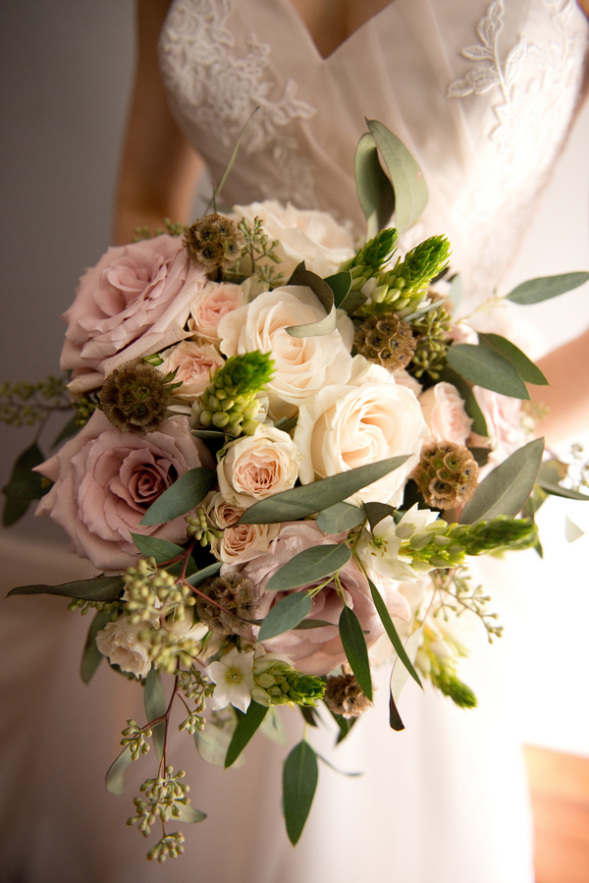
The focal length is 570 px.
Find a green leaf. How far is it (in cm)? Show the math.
Position in the image: (318, 493)
Edges: (238, 523), (408, 458)
Apparent size = sqrt((408 - 238)**2 + (523 - 458)**2) = 182 px
Actual size ~ 9.9 cm
Distance from the camera = focal length * actual size / apparent size = 570 * 9.9 / 182 = 31.0 cm
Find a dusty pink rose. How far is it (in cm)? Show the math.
Position in the image: (117, 487)
Edges: (64, 528), (189, 430)
Apparent size = sqrt((189 - 64)**2 + (528 - 430)**2) = 159 px
Actual size ~ 9.6 cm
Distance from the camera = focal length * actual size / apparent size = 570 * 9.6 / 159 = 34.4 cm
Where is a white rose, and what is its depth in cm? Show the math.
Position in the image: (360, 429)
Edges: (297, 447), (419, 413)
Apparent size = sqrt((419 - 297)**2 + (447 - 413)**2) = 127 px
Actual size ~ 7.5 cm
Distance from the camera = focal length * actual size / apparent size = 570 * 7.5 / 127 = 33.7 cm
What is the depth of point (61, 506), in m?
0.35
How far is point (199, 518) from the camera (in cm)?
33.1
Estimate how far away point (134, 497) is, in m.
0.34
